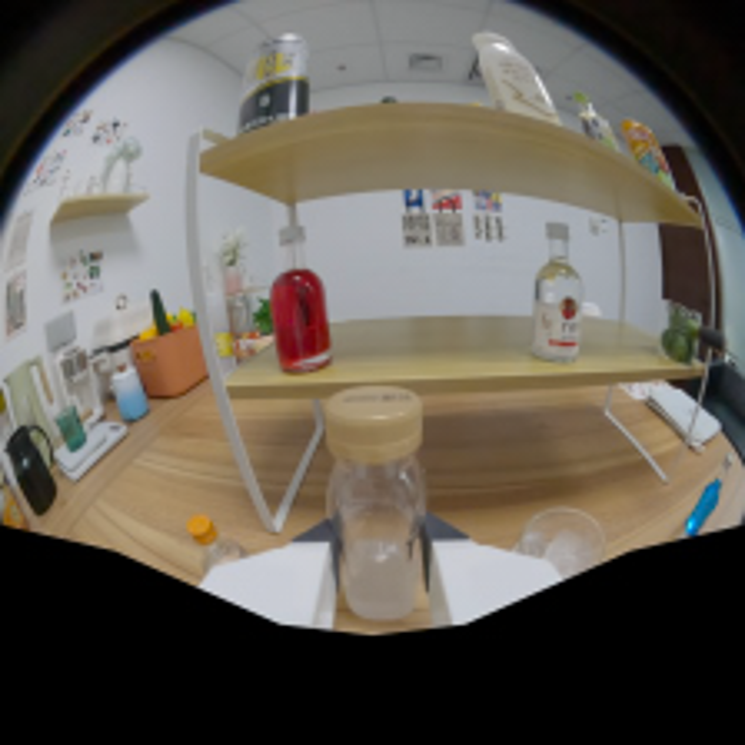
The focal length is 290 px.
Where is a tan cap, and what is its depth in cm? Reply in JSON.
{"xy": [367, 424], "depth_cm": 8.4}
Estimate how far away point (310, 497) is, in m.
0.291
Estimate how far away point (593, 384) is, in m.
0.156
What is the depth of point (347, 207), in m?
1.738
